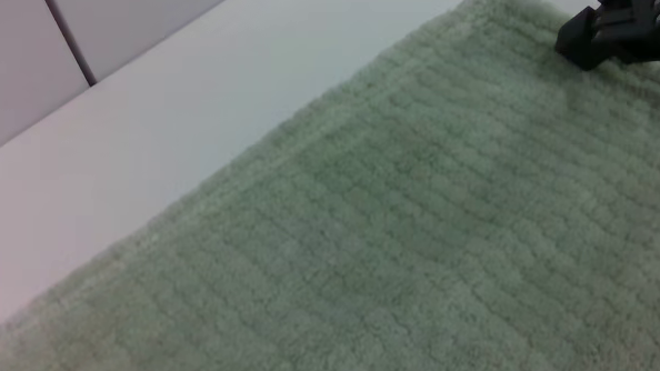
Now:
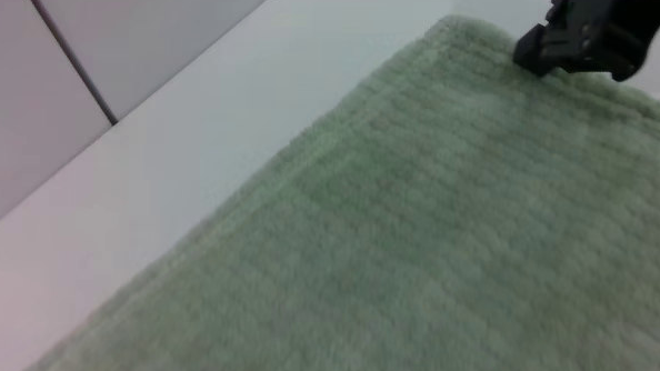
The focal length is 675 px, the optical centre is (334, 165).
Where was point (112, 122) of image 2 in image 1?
[90, 83]
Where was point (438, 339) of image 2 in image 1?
[465, 356]
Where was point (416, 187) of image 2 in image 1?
[442, 173]
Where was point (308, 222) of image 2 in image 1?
[310, 206]
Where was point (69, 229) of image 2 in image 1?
[22, 197]
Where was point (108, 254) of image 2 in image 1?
[64, 229]
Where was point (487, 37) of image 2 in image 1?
[531, 11]
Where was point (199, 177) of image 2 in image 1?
[183, 147]
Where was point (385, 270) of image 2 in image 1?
[401, 268]
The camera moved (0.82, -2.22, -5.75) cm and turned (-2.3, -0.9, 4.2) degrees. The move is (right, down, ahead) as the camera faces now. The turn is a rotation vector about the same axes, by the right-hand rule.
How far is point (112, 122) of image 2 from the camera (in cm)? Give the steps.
In image 1: (90, 83)
Lens distortion: small
Without the rotation = (90, 83) rotated by (2.3, 0.9, -4.2) degrees = (94, 74)
Disparity in y = 74 - 122 = -48 px
Pixels from centre = 74 - 165 = -91 px
Depth = (focal length * move down - pixels from centre * move ahead) / disparity = (675 * (-2.22) - (-91) * (-5.75)) / (-48) = (-1498.5 - 523.25) / (-48) = -2021.75 / (-48) = 42.1 cm
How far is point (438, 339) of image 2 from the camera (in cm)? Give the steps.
In image 1: (465, 356)
Lens distortion: small
Without the rotation = (465, 356) rotated by (2.3, 0.9, -4.2) degrees = (487, 317)
Disparity in x = 487 - 438 = 49 px
Pixels from centre = 487 - 334 = 153 px
Depth = (focal length * move right - pixels from centre * move ahead) / disparity = (675 * 0.82 - 153 * (-5.75)) / 49 = (553.5 - (-879.75)) / 49 = 1433.25 / 49 = 29.2 cm
